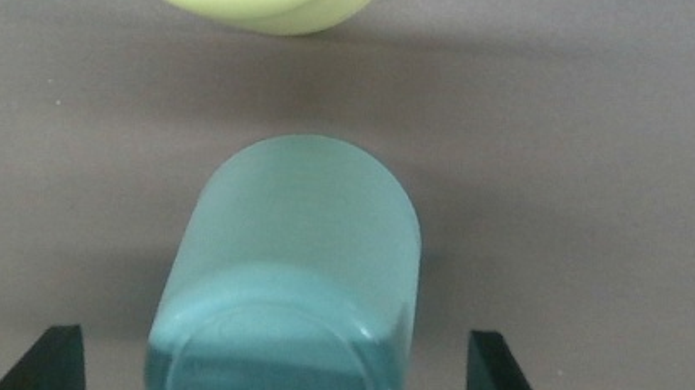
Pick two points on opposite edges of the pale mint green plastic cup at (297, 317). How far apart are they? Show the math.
Actual size ≈ 5.6 cm
Edges: (163, 296), (411, 336)
Size in the image = sqrt((411 - 163)^2 + (336 - 296)^2) = 251 px
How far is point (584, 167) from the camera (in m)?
0.207
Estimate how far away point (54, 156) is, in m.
0.216
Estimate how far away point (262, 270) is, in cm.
13.6
